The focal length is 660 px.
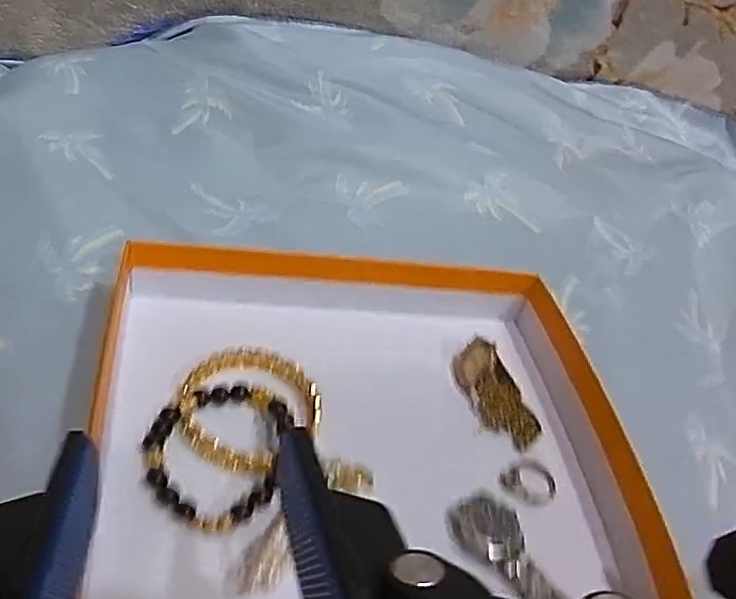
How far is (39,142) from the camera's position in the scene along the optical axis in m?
0.341

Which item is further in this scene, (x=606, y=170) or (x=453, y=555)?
(x=606, y=170)

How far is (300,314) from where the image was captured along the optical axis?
30.7cm

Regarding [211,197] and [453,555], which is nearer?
[453,555]

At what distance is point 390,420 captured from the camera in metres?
0.274

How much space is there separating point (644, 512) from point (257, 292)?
0.646 feet

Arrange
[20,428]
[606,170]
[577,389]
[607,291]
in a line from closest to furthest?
[20,428] < [577,389] < [607,291] < [606,170]

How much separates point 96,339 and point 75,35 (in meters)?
0.287

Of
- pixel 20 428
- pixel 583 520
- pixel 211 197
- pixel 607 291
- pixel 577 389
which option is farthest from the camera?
pixel 607 291

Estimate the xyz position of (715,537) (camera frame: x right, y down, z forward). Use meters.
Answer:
(0.172, 0.109, 0.266)

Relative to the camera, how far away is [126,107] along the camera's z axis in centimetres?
39.0

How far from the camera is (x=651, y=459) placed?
0.969 feet

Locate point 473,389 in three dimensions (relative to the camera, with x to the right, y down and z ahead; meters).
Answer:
(0.049, 0.040, 0.296)

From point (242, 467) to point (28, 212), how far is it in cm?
18.5

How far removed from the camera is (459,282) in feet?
1.068

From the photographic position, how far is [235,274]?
294mm

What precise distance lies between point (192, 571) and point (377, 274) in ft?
0.539

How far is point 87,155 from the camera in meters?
0.350

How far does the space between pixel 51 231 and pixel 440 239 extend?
0.218 metres

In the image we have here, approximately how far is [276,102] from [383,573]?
37.7cm

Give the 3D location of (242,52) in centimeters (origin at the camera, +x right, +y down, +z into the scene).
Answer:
(-8.2, -17.3, 43.0)

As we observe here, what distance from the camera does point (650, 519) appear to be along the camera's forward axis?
0.232 metres
